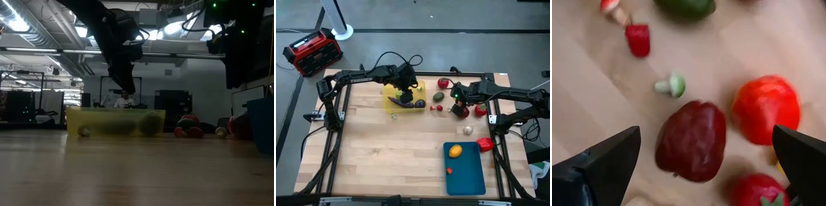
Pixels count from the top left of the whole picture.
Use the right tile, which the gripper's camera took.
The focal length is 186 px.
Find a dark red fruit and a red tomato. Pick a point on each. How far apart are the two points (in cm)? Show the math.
Dark red fruit: pixel (691, 140), depth ~ 17.6 cm
Red tomato: pixel (765, 108), depth ~ 19.4 cm
Offset across the image ~ 8.4 cm
Depth offset = 19.4 - 17.6 = 1.8 cm
Straight-line distance = sqrt(offset across the image**2 + depth offset**2) = sqrt(8.4**2 + 1.8**2) = 8.6 cm
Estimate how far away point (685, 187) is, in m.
0.25
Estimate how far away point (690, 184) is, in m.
0.25
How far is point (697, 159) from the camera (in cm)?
17.3
